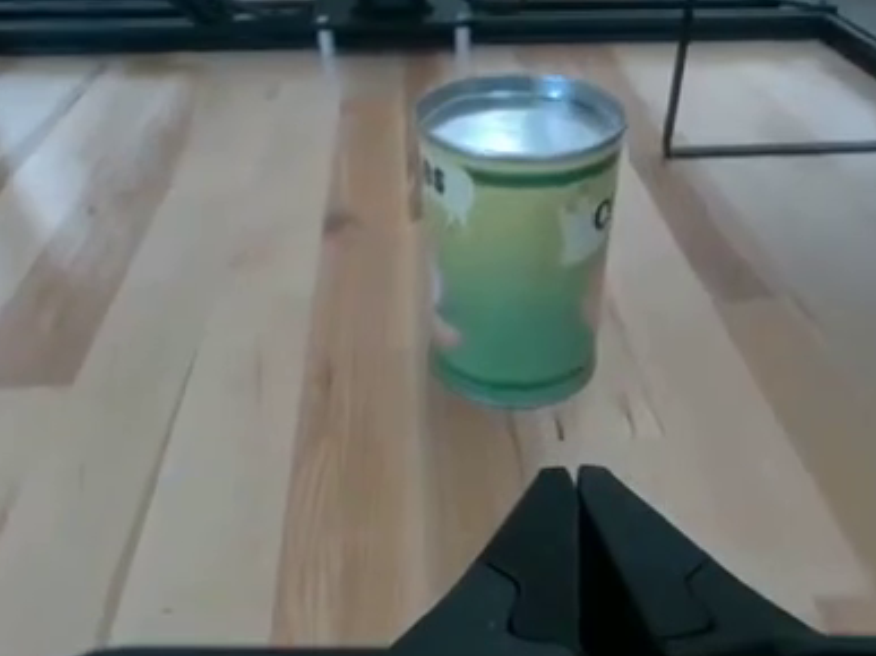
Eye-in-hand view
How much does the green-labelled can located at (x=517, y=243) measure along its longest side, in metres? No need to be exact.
Best guess, 0.12 metres.
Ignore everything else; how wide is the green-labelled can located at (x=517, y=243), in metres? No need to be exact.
About 0.06 metres, judging by the image.
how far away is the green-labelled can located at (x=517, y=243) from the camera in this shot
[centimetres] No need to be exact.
About 23 centimetres.
